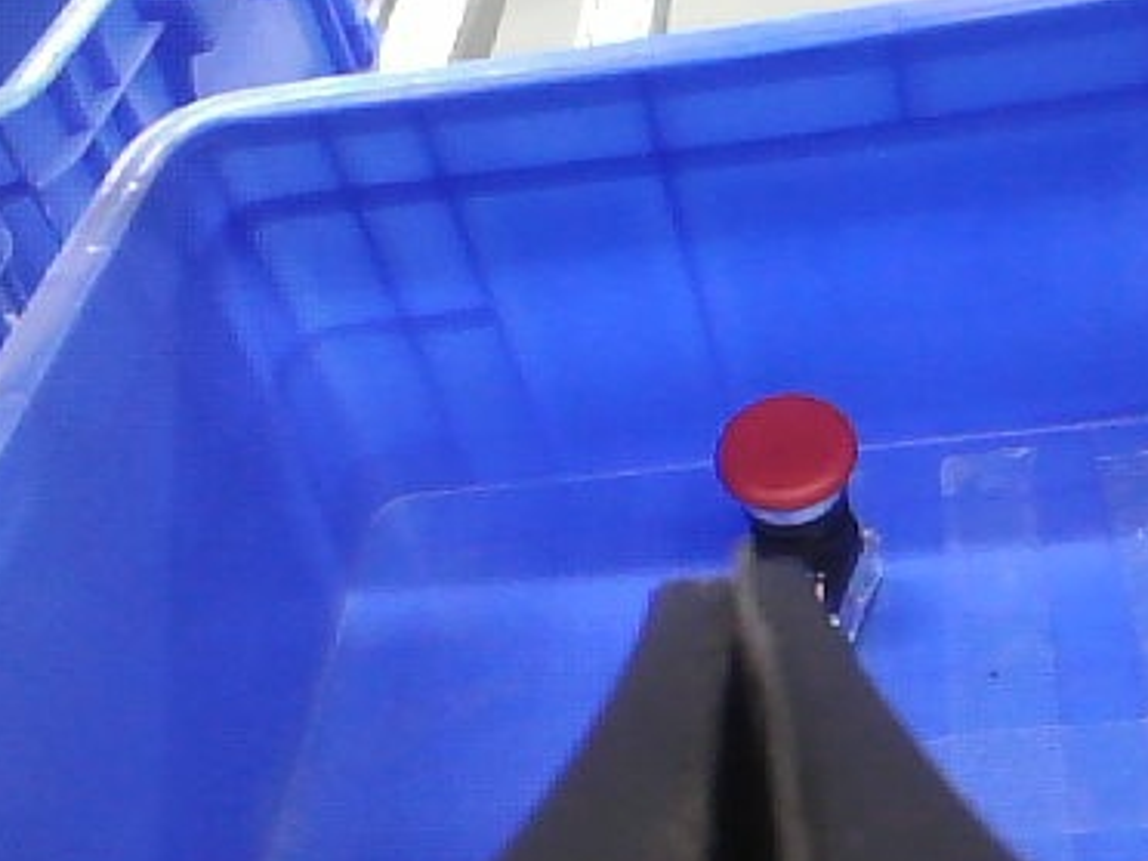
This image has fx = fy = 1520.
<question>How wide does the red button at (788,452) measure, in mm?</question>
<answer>38</answer>
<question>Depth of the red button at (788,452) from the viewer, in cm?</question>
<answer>40.8</answer>
